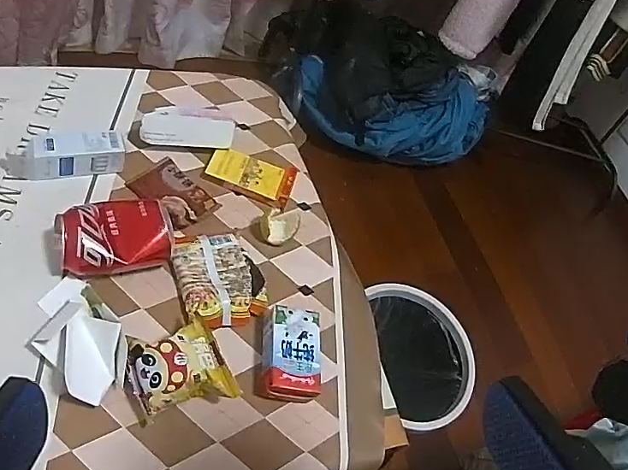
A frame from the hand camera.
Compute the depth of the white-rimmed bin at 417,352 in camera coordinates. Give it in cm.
about 86.5 centimetres
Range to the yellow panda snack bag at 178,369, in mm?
about 412 millimetres
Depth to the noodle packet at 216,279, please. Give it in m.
about 0.513 metres
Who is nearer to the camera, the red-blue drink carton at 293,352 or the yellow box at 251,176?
the red-blue drink carton
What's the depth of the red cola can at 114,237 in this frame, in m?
about 0.470 metres
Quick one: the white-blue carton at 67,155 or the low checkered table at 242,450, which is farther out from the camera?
the white-blue carton
